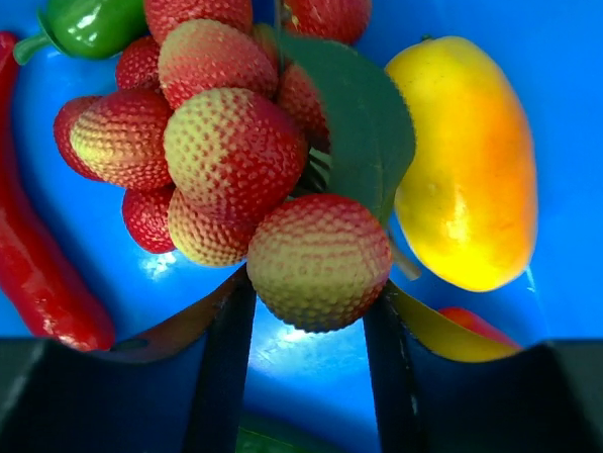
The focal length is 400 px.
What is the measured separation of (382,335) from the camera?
10.6 cm

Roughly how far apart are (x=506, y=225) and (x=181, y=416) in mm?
136

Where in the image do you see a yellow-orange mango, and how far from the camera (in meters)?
[471, 181], 0.147 meters

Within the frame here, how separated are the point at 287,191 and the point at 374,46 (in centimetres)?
11.1

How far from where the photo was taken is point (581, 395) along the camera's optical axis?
3.4 cm

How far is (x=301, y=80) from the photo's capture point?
12.7 cm

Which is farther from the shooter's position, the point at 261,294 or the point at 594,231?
the point at 594,231

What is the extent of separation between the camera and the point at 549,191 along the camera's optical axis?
0.203 m

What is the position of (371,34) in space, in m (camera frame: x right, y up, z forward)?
(0.033, 0.092, 0.186)

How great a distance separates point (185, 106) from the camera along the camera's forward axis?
0.108 metres

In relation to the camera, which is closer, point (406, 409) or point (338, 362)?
point (406, 409)

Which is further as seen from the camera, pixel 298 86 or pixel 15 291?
pixel 15 291

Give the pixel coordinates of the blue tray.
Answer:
(582, 130)

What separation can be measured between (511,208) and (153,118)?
136 mm

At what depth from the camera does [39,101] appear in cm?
19.0

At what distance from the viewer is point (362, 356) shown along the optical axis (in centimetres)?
22.9

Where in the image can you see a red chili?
(26, 253)

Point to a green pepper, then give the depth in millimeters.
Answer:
(92, 13), 149 millimeters

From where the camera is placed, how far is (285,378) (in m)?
0.233

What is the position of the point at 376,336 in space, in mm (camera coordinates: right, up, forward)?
(22, -32, 116)

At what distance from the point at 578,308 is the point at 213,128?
22.0cm
